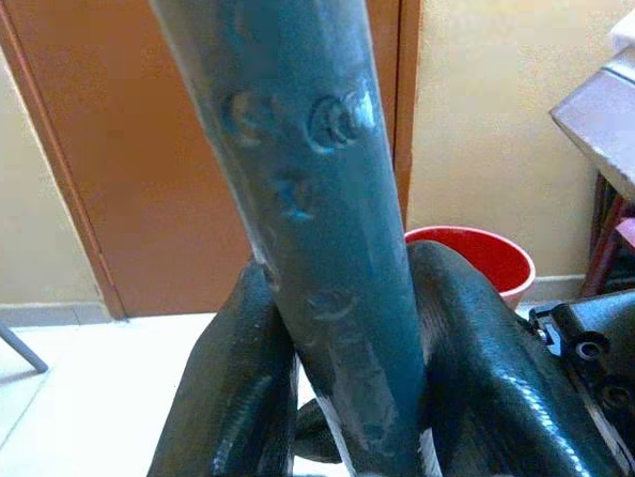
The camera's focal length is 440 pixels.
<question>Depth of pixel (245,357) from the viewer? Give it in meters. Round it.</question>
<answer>0.06 meters.</answer>
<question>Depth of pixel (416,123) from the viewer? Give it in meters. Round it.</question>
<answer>0.97 meters.</answer>
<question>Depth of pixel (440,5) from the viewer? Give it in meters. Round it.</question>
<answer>0.85 meters.</answer>
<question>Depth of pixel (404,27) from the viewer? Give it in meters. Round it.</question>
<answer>0.87 meters.</answer>
